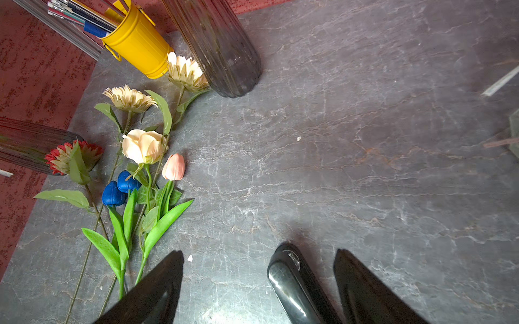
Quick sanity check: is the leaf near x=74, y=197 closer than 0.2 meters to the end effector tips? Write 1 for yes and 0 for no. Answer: 0
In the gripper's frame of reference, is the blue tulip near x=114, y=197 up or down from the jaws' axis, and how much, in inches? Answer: The up/down offset of the blue tulip near x=114, y=197 from the tool axis, in gripper coordinates, is 5 inches down.
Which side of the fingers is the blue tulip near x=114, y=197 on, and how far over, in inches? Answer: The off-center distance of the blue tulip near x=114, y=197 from the gripper centerline is 11 inches to the left.
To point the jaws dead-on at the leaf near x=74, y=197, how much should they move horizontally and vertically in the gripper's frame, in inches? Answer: The in-plane displacement from the gripper axis to the leaf near x=74, y=197 amounts to 14 inches to the left and 5 inches down.
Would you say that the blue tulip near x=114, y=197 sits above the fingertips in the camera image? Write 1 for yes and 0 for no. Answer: 1.
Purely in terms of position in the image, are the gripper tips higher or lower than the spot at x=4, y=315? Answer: In the image, the gripper tips appear higher than the spot at x=4, y=315.
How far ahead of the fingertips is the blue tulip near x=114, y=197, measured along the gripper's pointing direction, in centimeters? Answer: Along where the gripper points, the separation between its tips and the blue tulip near x=114, y=197 is 21 centimeters.
